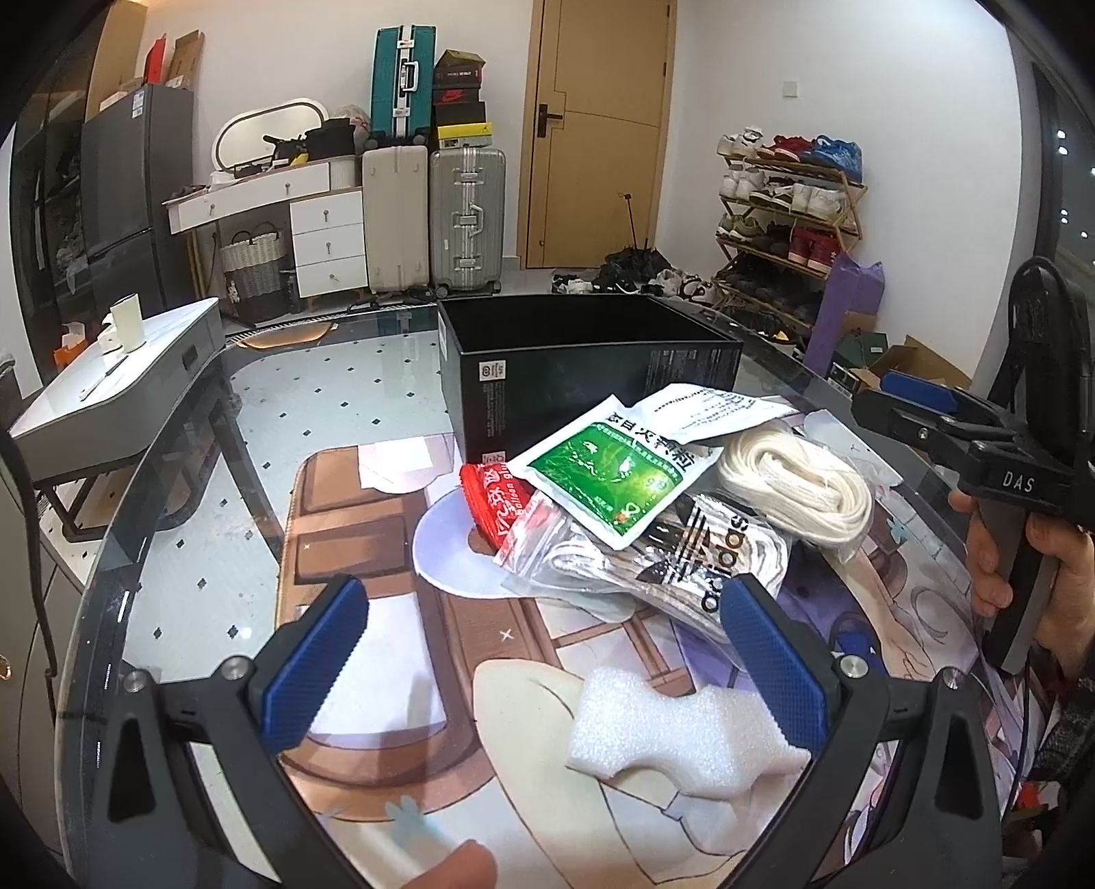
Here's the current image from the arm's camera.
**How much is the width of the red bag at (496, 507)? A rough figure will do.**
About 3 cm.

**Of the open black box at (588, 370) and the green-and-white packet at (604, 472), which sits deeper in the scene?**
The open black box.

